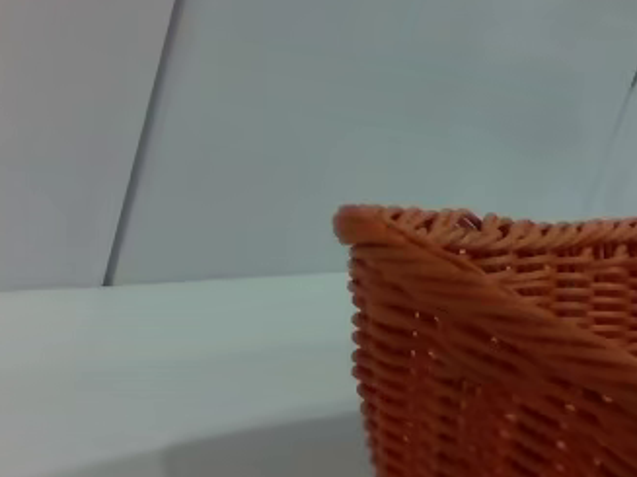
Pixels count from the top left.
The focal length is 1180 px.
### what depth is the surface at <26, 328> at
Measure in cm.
54.0

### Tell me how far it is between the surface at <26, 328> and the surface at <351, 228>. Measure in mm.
229

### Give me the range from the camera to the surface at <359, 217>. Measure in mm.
365

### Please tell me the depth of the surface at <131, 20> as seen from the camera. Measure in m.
0.541

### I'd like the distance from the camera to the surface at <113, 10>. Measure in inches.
21.0

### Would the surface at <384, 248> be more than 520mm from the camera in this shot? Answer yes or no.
No.

